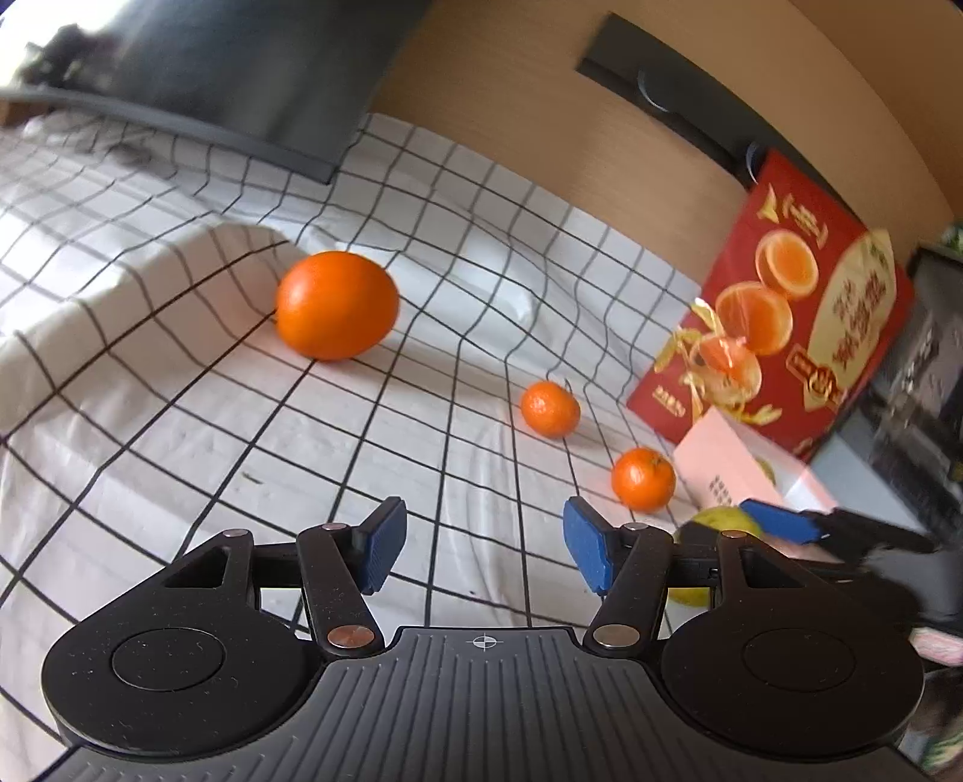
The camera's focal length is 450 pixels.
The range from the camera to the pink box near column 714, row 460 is 37.9 centimeters.
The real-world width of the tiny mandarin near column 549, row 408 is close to 4.6 centimeters.
